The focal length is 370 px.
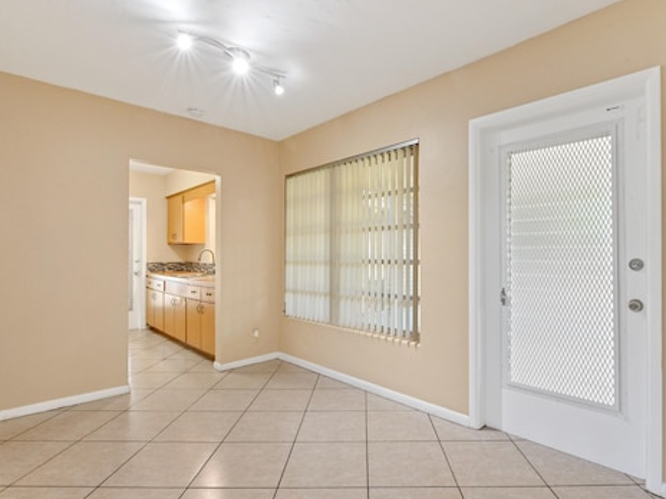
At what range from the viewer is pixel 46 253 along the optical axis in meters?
3.14

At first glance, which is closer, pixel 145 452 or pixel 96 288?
pixel 145 452

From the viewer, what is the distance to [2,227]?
297cm

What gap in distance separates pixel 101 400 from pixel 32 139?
218cm

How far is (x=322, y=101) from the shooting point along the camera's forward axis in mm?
3368

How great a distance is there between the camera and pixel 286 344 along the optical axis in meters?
4.44

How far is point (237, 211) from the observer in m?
4.26

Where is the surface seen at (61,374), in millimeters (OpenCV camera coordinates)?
(-2172, 1016, 3180)

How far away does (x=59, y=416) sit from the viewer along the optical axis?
9.83 feet

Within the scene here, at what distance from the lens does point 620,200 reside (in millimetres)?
1964

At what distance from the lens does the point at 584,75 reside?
6.71 ft

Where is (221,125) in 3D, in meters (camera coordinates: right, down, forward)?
(-1.16, -1.32, 4.08)

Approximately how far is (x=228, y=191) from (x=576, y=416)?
12.2ft

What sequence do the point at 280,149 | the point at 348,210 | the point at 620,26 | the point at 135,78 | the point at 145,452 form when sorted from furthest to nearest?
the point at 280,149 → the point at 348,210 → the point at 135,78 → the point at 145,452 → the point at 620,26

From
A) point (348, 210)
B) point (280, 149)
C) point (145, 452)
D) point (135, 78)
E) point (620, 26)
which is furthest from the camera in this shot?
point (280, 149)

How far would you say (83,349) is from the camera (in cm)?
330

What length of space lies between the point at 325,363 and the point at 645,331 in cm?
279

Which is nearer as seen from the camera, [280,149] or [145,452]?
[145,452]

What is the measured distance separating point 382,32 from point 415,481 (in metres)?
2.63

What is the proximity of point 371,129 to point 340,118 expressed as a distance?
18.5 inches

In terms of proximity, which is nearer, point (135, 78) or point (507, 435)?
point (507, 435)

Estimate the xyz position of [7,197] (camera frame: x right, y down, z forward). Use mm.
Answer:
(-2414, -392, 2997)

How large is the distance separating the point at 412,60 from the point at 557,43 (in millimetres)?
917
